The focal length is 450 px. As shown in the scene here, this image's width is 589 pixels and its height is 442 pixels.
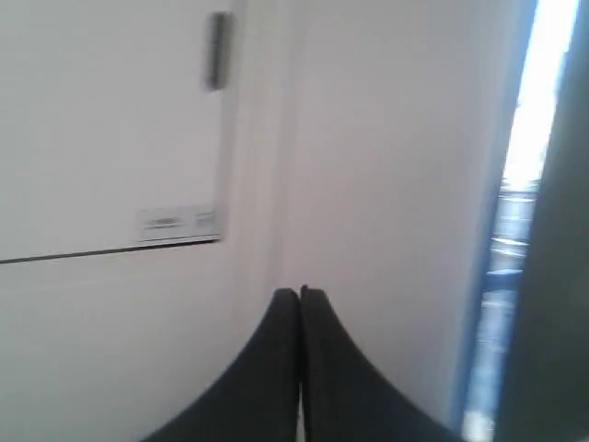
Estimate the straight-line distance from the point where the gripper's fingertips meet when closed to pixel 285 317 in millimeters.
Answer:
23

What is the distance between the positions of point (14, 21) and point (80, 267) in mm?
380

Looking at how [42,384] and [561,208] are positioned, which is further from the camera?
[561,208]

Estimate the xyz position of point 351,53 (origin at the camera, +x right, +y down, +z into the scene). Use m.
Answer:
(0.110, -0.277, 0.858)

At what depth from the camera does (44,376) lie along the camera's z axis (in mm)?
748

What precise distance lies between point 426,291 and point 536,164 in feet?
1.268

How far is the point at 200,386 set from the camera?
851mm

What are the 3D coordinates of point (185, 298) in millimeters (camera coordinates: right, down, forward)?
(-194, 177, 821)

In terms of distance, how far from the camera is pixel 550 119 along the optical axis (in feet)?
3.323

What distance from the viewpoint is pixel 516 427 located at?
1.157 metres

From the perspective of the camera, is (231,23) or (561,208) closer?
(231,23)

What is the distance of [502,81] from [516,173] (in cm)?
22.3

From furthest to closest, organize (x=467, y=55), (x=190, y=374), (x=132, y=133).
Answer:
(x=467, y=55), (x=190, y=374), (x=132, y=133)

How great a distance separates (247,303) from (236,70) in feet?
1.407

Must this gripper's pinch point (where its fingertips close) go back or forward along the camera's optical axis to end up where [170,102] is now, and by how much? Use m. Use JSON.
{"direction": "forward", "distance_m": 0.632}

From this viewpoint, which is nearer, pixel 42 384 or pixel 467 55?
pixel 42 384

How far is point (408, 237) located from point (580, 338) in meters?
0.529

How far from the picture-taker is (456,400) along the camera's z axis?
44.49 inches

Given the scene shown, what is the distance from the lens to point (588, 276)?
42.62 inches

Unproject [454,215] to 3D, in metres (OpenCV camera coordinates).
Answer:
(0.364, 0.033, 1.027)

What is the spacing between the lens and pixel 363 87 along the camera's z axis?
879mm

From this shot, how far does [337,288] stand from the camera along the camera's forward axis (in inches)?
36.82

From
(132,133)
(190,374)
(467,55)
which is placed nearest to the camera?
(132,133)

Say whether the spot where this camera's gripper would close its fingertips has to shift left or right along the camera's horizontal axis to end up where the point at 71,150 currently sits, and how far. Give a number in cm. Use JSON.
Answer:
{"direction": "left", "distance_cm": 34.7}

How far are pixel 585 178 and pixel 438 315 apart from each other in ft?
1.460

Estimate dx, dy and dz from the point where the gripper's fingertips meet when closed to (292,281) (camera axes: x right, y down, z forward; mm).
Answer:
(-3, 128, 775)

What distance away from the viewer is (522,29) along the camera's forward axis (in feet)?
3.303
